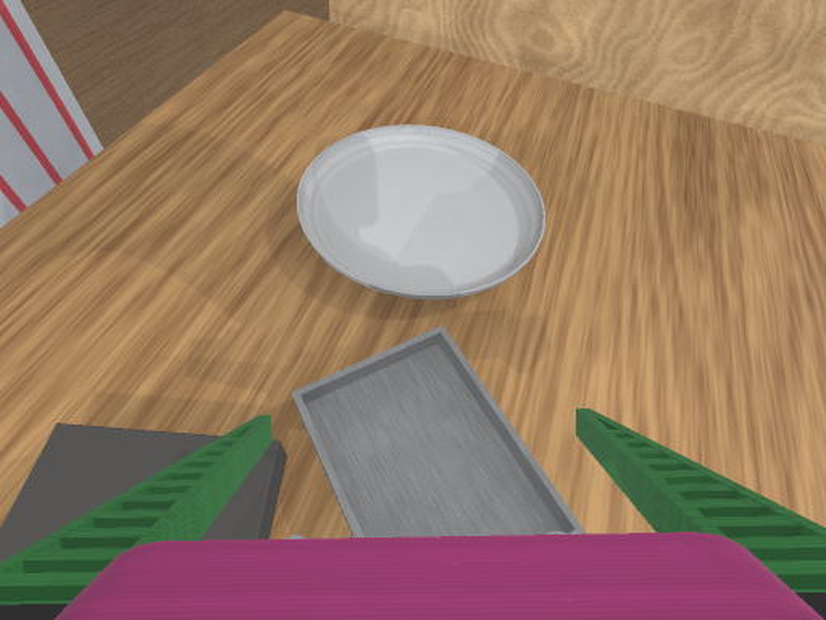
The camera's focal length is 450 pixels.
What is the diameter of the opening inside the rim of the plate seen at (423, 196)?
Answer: 13.4cm
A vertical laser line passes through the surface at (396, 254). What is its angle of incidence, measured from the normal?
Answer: 0 degrees
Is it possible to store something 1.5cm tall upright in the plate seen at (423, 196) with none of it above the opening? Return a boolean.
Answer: false
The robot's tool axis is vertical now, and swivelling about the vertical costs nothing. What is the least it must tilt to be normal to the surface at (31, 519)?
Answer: 0 degrees
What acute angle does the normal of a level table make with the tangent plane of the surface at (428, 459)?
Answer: 90 degrees
